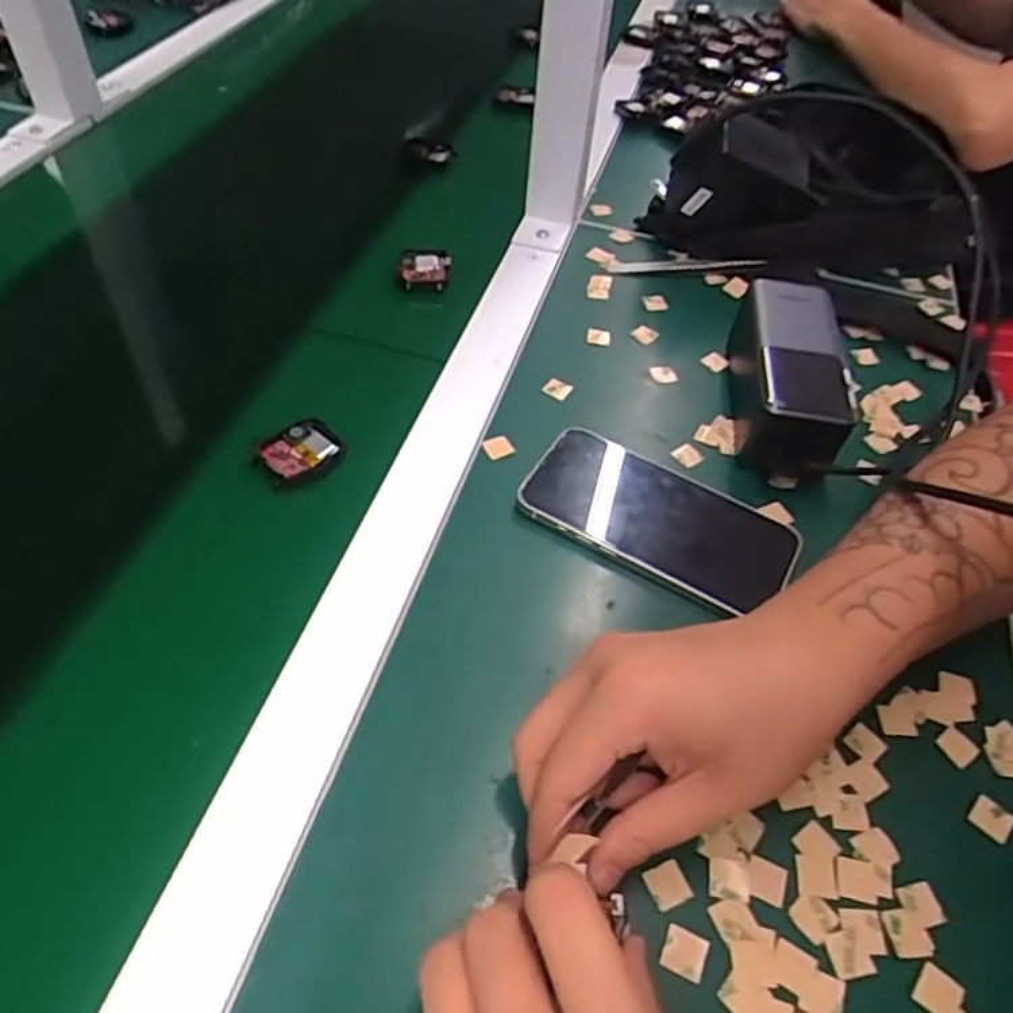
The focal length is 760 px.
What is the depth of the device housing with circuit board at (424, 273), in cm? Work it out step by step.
Edges: (397, 271), (451, 271)
Physical size across the line of sight ≈ 3.9 cm
Size in the image = 451 - 397 = 54 px
Depth = focal length * physical size / size in the image = 760 * 3.9 / 54 = 54.9 cm
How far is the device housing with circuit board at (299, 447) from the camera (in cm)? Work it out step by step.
Edges: (267, 472), (335, 433)
Physical size across the line of sight ≈ 4.4 cm
Size in the image = sqrt((335 - 267)^2 + (472 - 433)^2) = 78 px
Depth = focal length * physical size / size in the image = 760 * 4.4 / 78 = 42.9 cm
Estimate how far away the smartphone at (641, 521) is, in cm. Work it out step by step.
Edges: (538, 461), (785, 584)
Physical size across the line of sight ≈ 15.1 cm
Size in the image = sqrt((785 - 538)^2 + (584 - 461)^2) = 276 px
Depth = focal length * physical size / size in the image = 760 * 15.1 / 276 = 41.6 cm
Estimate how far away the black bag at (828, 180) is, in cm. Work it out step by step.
Edges: (669, 160), (974, 195)
Physical size across the line of sight ≈ 23.8 cm
Size in the image = sqrt((974 - 669)^2 + (195 - 160)^2) = 307 px
Depth = focal length * physical size / size in the image = 760 * 23.8 / 307 = 58.9 cm
